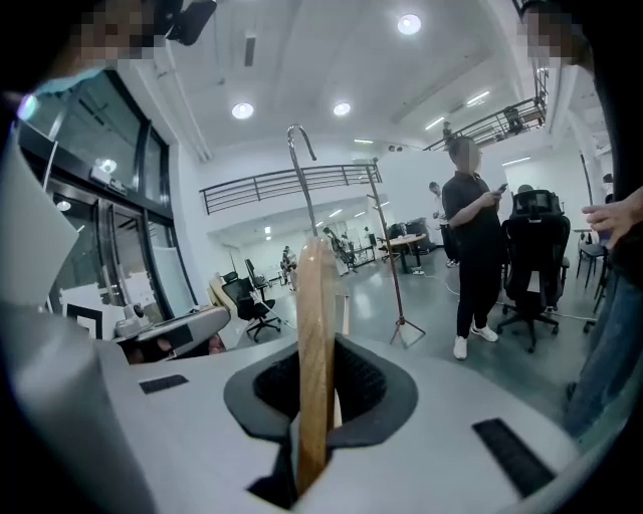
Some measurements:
Tell me which of the surface at (343, 164) and the surface at (206, 174) sits nearer to the lens. Answer in a sentence.
The surface at (206, 174) is the nearer one.
Which one is more in the foreground, the surface at (422, 247) or the surface at (270, 335)? Answer in a sentence.
The surface at (270, 335) is nearer.
Tell me how far into the scene the surface at (229, 201) sits, measured from the camera. Tell me briefly.
About 403 cm from the camera.
From this vantage point, how far off is the surface at (251, 178)? Tell me briefly.
419 cm, roughly.
does the surface at (257, 134) sit further than 860 cm away from the lens
no
Length of the straight line joining the surface at (257, 134) and the surface at (229, 201)? Tell me briefly.
approx 257 cm
how far away is the surface at (251, 178) from the surface at (270, 335)
Tell me briefly.
About 453 cm apart.
